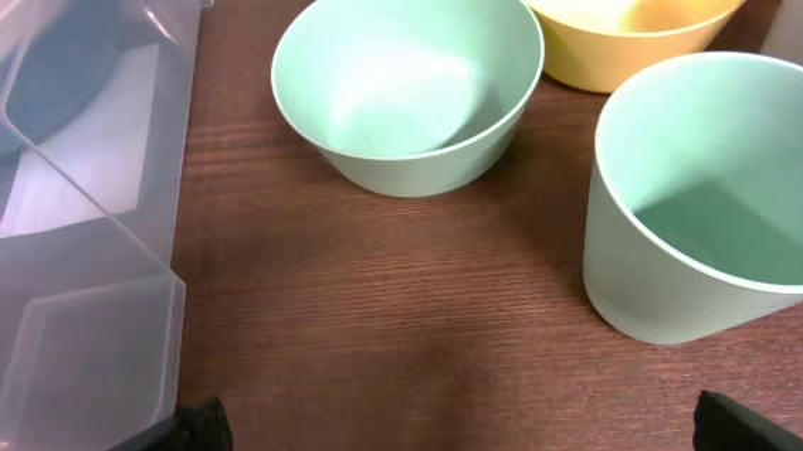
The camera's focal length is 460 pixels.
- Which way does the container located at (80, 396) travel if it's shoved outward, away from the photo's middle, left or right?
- Left.
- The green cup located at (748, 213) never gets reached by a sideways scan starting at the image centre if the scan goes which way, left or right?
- Left.
